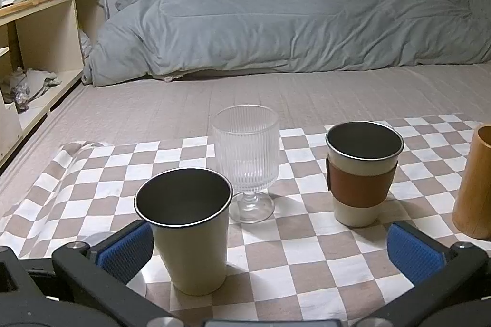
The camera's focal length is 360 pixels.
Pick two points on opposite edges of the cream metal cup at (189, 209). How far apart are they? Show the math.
Actual size ~ 11.6 cm
Edges: (169, 170), (225, 279)
Size in the image = sqrt((225 - 169)**2 + (279 - 170)**2) = 123 px
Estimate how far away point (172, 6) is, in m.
1.077
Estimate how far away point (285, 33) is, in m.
1.105
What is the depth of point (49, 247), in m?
0.353
